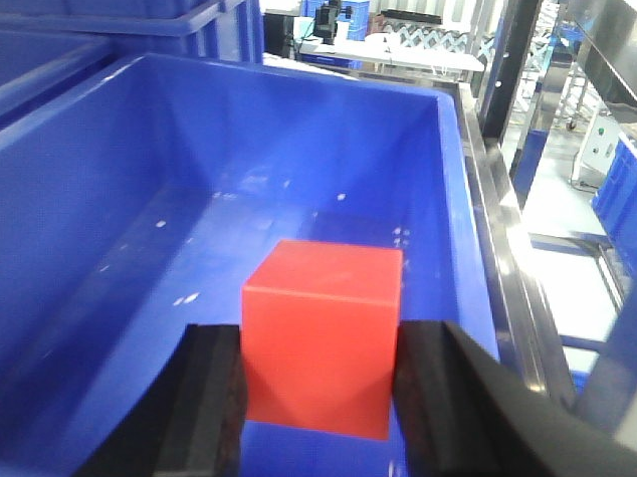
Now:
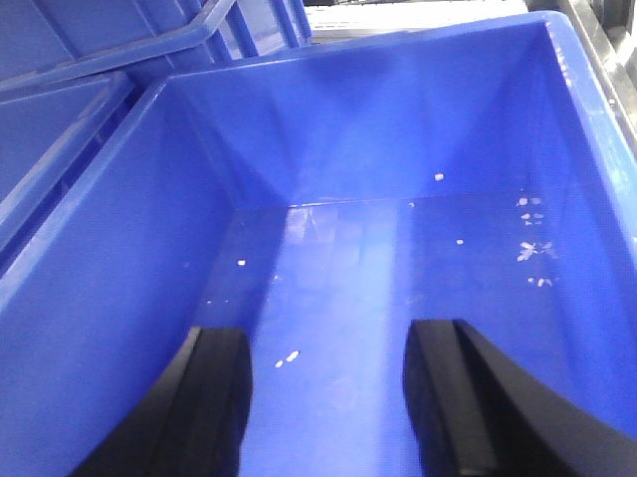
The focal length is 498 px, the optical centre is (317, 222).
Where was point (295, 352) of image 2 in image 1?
[196, 294]
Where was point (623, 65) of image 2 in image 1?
[489, 162]
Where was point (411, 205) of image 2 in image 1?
[315, 213]
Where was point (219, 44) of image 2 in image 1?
[193, 42]
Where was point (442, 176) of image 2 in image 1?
[343, 197]
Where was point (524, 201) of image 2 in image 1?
[398, 231]
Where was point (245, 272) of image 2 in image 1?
[162, 232]
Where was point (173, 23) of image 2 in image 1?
[162, 14]
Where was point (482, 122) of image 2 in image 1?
[381, 161]
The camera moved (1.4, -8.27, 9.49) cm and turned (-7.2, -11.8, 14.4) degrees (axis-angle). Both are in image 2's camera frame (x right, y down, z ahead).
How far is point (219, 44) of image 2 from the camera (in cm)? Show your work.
Same point in image 1: (193, 42)
Lens distortion: small
Corrected for the turn = (193, 42) rotated by (7.2, 11.8, -14.4) degrees = (245, 2)
Shift in y = 2 − 44 = -42 px
Pixels from centre = 2 − 222 = -220 px
Depth = (focal length × move down − pixels from centre × move ahead) ÷ shift = (498 × (-8.27) − (-220) × 9.49) ÷ (-42) = (-4118.46 − (-2087.8)) ÷ (-42) = -2030.66 ÷ (-42) = 48.3 cm
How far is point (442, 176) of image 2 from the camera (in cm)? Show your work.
Same point in image 1: (343, 197)
Lens distortion: small
Corrected for the turn = (343, 197) rotated by (7.2, 11.8, -14.4) degrees = (433, 113)
Shift in y = 113 − 176 = -63 px
Pixels from centre = 113 − 222 = -109 px
Depth = (focal length × move down − pixels from centre × move ahead) ÷ shift = (498 × (-8.27) − (-109) × 9.49) ÷ (-63) = (-4118.46 − (-1034.41)) ÷ (-63) = -3084.05 ÷ (-63) = 49.0 cm
